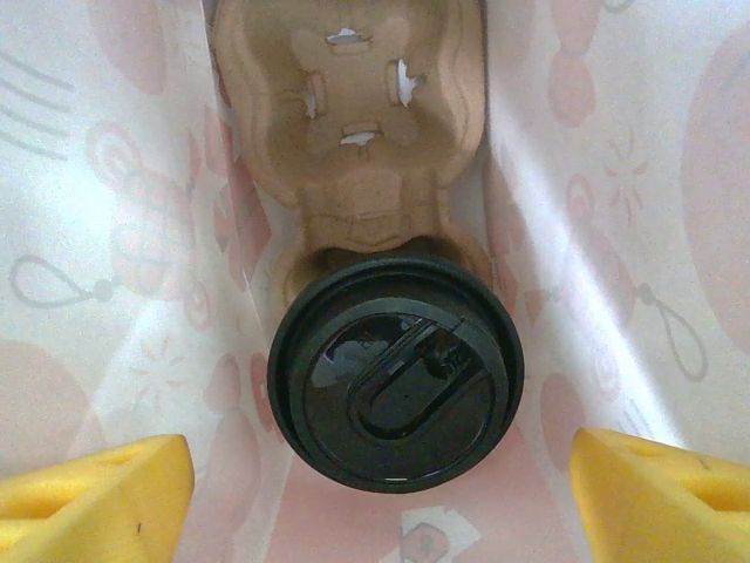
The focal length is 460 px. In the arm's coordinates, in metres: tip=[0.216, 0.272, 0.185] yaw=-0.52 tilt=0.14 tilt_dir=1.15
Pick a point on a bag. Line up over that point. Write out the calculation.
Bag: pixel (93, 235)
Where the gripper would land: (382, 345)
Offset right in the picture ≈ -0.064 m
Offset up in the picture ≈ 0.043 m
Picture right, in the arm's axes = (cos(yaw), sin(yaw)) = (cos(-0.52), sin(-0.52)) = (0.868, -0.497)
Picture up, in the arm's axes = (-sin(yaw), cos(yaw)) = (0.497, 0.868)
Move = offset right · picture right + offset up · picture up = -0.064 · (0.868, -0.497) + 0.043 · (0.497, 0.868) = (-0.034, 0.069) m
Goal = tip + move = (0.216, 0.272) + (-0.034, 0.069) = (0.182, 0.341) m
Length of the move = √((-0.034)² + 0.069²) = 0.077 m
Lined up to begin with (within 0.02 m)? 0.077 ≥ 0.02, so no
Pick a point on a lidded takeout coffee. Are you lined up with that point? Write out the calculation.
Lidded takeout coffee: pixel (396, 371)
Where the gripper would land: (382, 345)
Offset right in the picture ≈ 0.005 m
Offset up in the picture ≈ -0.009 m
Picture right, in the arm's axes = (cos(yaw), sin(yaw)) = (cos(-0.52), sin(-0.52)) = (0.868, -0.497)
Picture up, in the arm's axes = (-sin(yaw), cos(yaw)) = (0.497, 0.868)
Move = offset right · picture right + offset up · picture up = 0.005 · (0.868, -0.497) + (-0.009) · (0.497, 0.868) = (0.000, -0.010) m
Goal = tip + move = (0.216, 0.272) + (0.000, -0.010) = (0.216, 0.262) m
Length of the move = √(0.000² + (-0.010)²) = 0.010 m
Lined up (within 0.02 m)? 0.010 < 0.02, so yes
